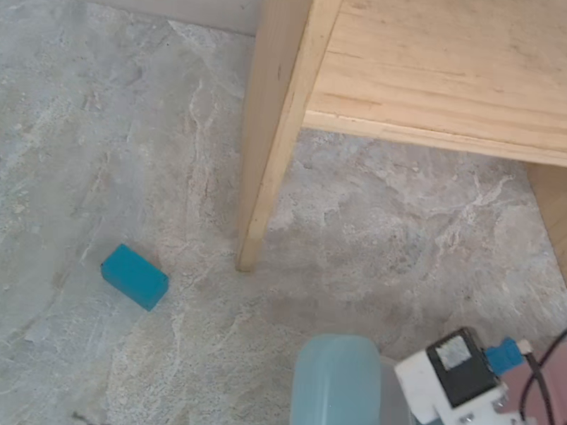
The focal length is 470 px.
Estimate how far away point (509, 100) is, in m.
0.341
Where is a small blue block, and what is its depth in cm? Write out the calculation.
Location: (125, 269)
Opposite edges: (108, 257), (162, 296)
Size in the image = √((162 − 108)² + (296 − 257)²) = 67 px
True size ≈ 5.4 cm
Distance = focal length × true size ÷ size in the image = 470 × 5.4 ÷ 67 = 37.9 cm
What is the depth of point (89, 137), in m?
0.463
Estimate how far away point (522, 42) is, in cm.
38.8
